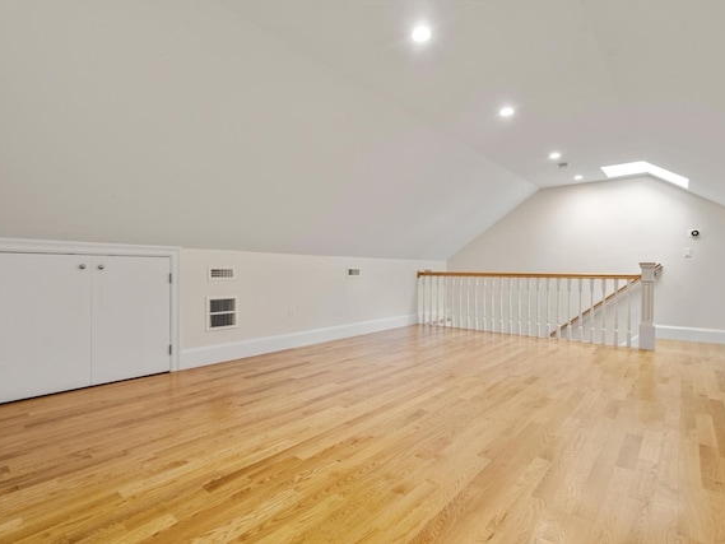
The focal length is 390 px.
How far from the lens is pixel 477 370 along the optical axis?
3.77 meters

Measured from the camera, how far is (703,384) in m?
3.34

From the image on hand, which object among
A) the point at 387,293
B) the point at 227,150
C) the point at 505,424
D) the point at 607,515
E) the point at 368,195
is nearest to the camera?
the point at 607,515

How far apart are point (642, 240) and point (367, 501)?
6.24m

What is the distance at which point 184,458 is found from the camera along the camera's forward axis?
208cm

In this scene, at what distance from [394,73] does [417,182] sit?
78.1 inches

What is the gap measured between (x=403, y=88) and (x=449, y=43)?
691 mm

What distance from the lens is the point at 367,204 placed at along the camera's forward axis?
4688 mm

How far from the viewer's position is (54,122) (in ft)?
7.84

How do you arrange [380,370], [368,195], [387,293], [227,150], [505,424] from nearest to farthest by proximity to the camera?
[505,424]
[227,150]
[380,370]
[368,195]
[387,293]

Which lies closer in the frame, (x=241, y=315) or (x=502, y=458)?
(x=502, y=458)

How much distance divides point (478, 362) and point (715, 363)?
8.44 feet

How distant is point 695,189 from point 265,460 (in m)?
6.29

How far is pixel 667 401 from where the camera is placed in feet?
9.45

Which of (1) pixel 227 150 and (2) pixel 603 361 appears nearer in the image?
(1) pixel 227 150

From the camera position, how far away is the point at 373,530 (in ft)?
4.86

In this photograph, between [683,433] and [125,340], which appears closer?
[683,433]

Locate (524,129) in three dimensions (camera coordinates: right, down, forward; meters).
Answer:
(1.69, -1.49, 4.02)

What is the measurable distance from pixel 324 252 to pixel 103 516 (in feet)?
12.6

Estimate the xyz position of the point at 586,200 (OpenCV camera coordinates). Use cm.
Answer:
(378, -120, 647)

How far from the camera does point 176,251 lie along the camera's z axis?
384 centimetres

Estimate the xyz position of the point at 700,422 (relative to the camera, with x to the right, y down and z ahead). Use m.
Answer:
(2.22, 0.99, 2.50)

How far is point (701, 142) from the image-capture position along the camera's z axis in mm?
3392
